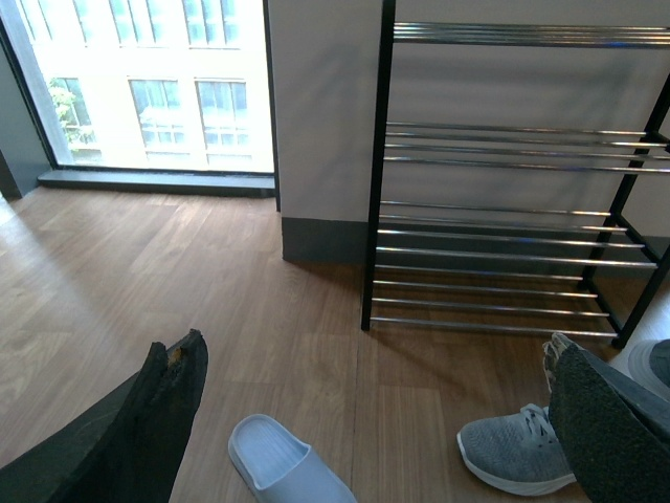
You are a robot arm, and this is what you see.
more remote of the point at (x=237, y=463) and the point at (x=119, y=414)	point at (x=237, y=463)
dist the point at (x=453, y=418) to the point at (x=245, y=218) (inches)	32.4
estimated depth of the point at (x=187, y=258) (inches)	41.5
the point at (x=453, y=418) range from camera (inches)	26.0
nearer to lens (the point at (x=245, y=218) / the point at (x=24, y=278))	point at (x=24, y=278)
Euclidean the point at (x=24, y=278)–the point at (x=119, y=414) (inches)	45.7
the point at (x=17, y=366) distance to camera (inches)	29.6
